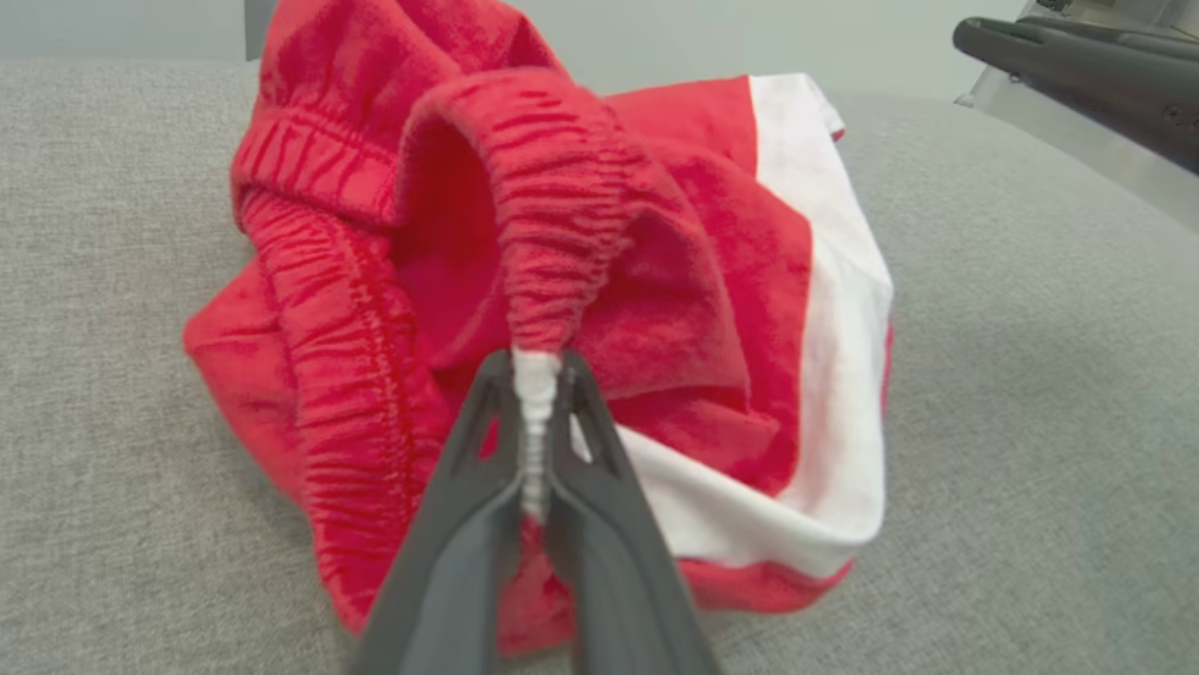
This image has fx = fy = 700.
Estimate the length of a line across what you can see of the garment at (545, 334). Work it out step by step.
True size ≈ 12.3 cm
Edge pixels: (257, 253), (881, 430)
Size in pixels = √((881 − 257)² + (430 − 253)²) = 649 px
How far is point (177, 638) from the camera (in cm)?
12.4
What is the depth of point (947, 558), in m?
0.179
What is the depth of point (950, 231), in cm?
32.6
